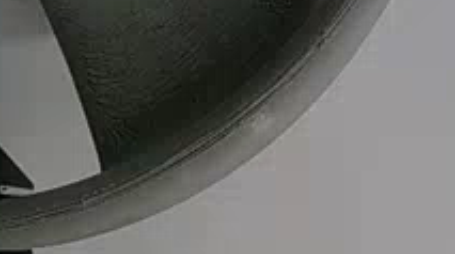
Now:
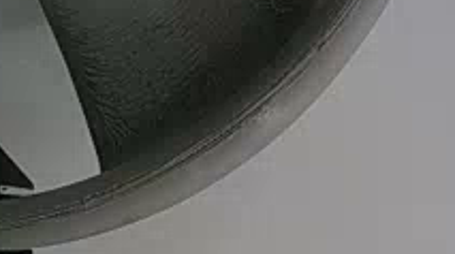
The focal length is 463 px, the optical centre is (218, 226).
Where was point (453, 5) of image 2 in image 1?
[409, 49]
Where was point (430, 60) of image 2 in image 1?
[385, 98]
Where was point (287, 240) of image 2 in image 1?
[248, 250]
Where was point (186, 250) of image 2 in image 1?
out of view
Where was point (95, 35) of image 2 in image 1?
moved
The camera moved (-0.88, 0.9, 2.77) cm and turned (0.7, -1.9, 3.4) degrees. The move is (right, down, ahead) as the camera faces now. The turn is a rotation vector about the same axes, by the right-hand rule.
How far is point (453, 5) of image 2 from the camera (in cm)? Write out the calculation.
Same point in image 1: (409, 49)
Lens distortion: small
Without the rotation = (409, 49) rotated by (-0.7, 1.9, -3.4) degrees = (415, 41)
Parallax in x = 415 - 453 = -38 px
Pixels from centre = 415 - 218 = 197 px
Depth = (focal length · move right - pixels from centre · move ahead) / parallax = (463 · (-0.88) - 197 · 2.77) / (-38) = (-407.44 - 545.69) / (-38) = -953.13 / (-38) = 25.1 cm
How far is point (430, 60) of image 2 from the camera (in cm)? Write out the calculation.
Same point in image 1: (385, 98)
Lens distortion: small
Without the rotation = (385, 98) rotated by (-0.7, 1.9, -3.4) degrees = (394, 92)
Parallax in x = 394 - 430 = -36 px
Pixels from centre = 394 - 218 = 176 px
Depth = (focal length · move right - pixels from centre · move ahead) / parallax = (463 · (-0.88) - 176 · 2.77) / (-36) = (-407.44 - 487.52) / (-36) = -894.96 / (-36) = 24.9 cm
